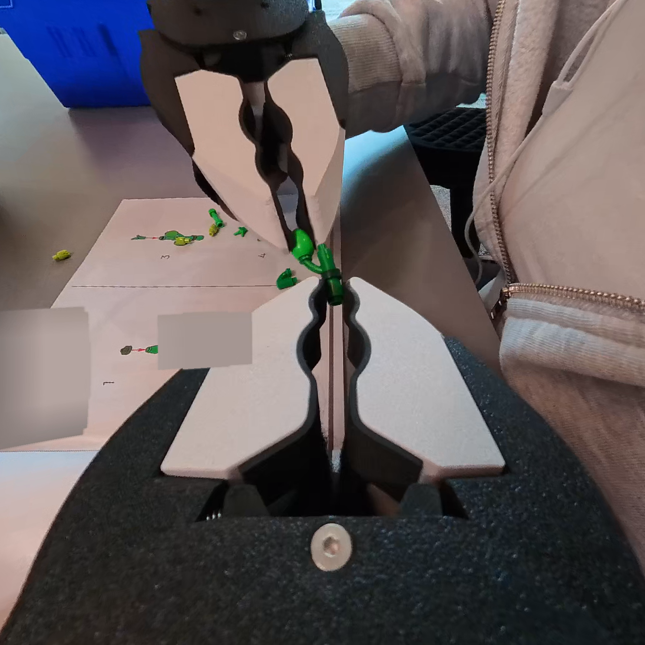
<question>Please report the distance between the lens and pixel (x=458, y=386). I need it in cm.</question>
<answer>8.0</answer>
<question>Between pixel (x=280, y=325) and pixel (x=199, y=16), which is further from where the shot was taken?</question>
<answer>pixel (x=199, y=16)</answer>
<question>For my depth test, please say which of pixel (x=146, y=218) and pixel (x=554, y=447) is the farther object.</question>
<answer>pixel (x=146, y=218)</answer>
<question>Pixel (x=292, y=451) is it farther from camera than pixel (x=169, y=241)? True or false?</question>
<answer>False</answer>
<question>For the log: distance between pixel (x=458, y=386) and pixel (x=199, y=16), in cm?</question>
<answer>19.1</answer>
